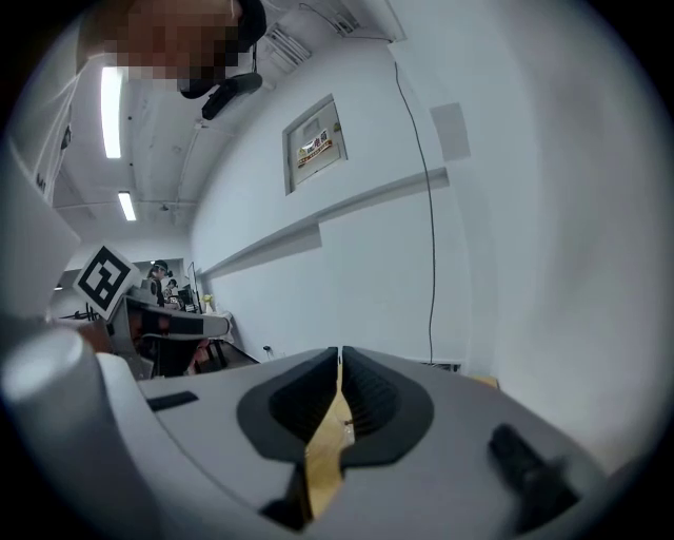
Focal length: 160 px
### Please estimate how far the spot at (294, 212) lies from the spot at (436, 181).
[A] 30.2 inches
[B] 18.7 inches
A

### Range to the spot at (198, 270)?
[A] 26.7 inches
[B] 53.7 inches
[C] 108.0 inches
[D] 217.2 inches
C

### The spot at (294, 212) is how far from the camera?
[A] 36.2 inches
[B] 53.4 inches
A

